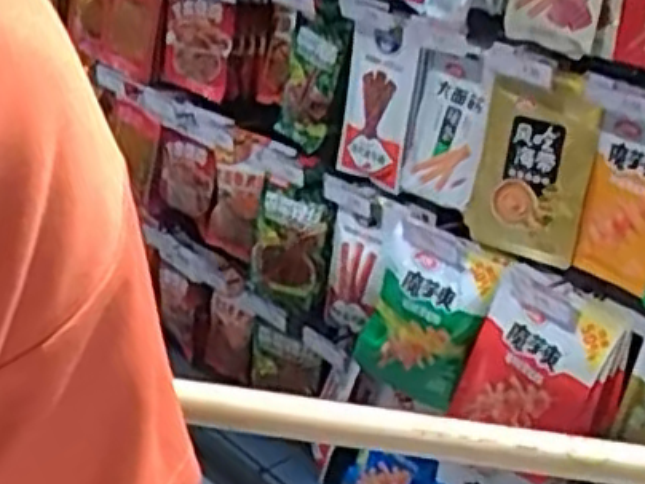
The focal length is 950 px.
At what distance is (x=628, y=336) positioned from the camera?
1.344 m

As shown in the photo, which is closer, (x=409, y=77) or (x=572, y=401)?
(x=572, y=401)

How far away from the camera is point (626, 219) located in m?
1.276

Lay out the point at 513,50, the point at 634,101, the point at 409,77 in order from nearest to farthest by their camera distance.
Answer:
the point at 634,101, the point at 513,50, the point at 409,77

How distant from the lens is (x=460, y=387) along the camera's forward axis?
4.865 feet

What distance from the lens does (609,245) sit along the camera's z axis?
1308mm

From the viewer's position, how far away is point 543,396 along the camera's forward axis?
1362mm

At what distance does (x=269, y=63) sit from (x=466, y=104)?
0.445 metres

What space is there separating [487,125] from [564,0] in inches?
9.19

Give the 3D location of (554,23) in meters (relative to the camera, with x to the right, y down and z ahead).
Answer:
(0.308, -0.290, 1.249)

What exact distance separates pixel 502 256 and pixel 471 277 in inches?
2.57

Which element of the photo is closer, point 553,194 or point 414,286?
point 553,194

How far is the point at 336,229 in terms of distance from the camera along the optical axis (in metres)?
1.650

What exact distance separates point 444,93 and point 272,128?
0.407 meters

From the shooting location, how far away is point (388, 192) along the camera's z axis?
152.8cm

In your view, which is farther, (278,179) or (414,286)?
(278,179)

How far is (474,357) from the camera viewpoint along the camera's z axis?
145.5 centimetres

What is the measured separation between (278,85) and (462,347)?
0.581 metres

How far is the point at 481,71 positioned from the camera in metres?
1.377

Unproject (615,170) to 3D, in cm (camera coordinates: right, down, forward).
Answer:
(39.3, -9.6, 125.6)

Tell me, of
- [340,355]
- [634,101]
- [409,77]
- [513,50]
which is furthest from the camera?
[340,355]

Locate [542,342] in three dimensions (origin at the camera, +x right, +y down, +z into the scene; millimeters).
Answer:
(319, 146, 1366)

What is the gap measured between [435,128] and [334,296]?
0.378 meters
